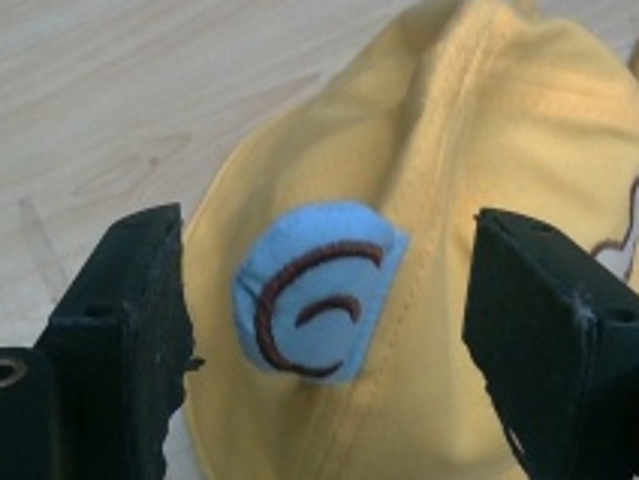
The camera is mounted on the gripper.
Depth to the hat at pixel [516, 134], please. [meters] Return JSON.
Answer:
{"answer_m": 0.182}
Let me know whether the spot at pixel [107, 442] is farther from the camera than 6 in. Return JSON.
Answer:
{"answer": false}
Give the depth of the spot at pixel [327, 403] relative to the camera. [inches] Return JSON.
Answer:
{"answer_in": 6.4}
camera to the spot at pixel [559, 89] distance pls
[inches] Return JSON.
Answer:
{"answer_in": 7.4}
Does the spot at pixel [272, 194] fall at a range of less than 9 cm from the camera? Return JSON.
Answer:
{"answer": false}
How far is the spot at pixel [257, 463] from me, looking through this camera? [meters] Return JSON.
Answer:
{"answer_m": 0.210}
